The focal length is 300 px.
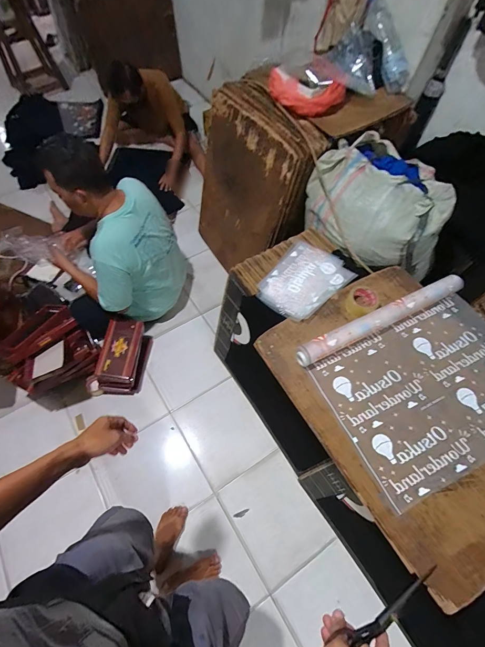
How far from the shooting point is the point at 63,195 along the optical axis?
46.22 inches

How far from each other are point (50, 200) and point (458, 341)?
97.71 inches

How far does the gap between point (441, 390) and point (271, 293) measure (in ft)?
1.886

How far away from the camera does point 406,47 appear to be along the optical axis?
124.2cm

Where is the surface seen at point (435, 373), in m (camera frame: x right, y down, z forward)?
(0.562, 0.149, 0.892)

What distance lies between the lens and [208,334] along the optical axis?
167.1 centimetres

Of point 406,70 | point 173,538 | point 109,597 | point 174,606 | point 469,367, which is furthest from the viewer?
point 406,70

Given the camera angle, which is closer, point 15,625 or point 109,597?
point 15,625

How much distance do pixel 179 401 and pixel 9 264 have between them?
1.439m

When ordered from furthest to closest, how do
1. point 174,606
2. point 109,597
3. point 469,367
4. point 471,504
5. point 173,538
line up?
point 173,538
point 469,367
point 471,504
point 174,606
point 109,597

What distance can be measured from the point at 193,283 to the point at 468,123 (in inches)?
57.65

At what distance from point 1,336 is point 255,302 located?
3.920 feet

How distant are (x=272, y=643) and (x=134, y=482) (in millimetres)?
805

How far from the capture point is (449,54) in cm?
128.9

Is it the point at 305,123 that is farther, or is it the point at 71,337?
the point at 71,337

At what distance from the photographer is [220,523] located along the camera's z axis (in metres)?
1.181

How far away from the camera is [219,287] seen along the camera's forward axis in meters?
1.779

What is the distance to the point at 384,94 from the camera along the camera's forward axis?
4.390 feet

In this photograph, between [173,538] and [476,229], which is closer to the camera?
[173,538]

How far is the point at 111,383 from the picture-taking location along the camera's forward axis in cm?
138.2

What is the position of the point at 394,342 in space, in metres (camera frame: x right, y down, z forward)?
(0.468, 0.062, 0.945)

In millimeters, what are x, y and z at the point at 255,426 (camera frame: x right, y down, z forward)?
(57, 483, 1382)

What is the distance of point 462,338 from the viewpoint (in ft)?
3.139
